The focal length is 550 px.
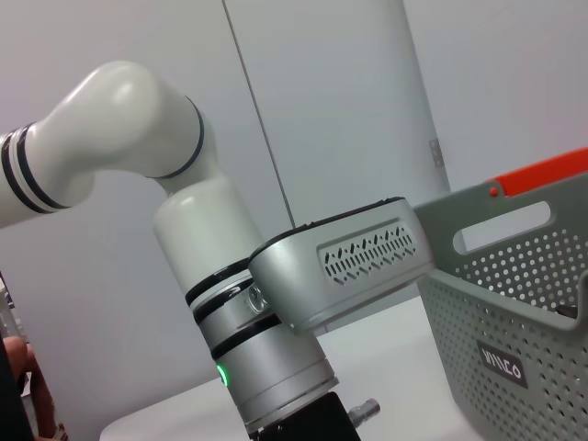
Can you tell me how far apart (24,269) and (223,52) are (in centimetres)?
41.7

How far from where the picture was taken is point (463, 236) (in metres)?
0.912

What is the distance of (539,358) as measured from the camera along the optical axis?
0.332 m

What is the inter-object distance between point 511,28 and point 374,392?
1.721ft

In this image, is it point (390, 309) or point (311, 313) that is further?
point (390, 309)

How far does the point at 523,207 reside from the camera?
572 mm

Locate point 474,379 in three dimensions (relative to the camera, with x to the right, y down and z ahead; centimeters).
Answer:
(13.8, 12.3, 44.2)

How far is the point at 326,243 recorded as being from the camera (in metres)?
0.335

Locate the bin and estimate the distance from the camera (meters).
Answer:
[514,302], 0.341 meters

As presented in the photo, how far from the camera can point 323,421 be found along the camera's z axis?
1.164 ft

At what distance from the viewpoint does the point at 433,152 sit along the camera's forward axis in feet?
2.900

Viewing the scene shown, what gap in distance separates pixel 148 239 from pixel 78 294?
12.4 cm

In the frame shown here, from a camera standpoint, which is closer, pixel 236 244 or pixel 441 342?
pixel 236 244

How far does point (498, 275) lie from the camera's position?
1.891 feet

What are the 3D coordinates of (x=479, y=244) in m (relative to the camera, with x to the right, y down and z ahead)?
(0.287, 0.035, 0.896)

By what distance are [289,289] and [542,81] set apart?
622mm

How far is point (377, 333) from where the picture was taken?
0.791 m

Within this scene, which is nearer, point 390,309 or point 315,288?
point 315,288
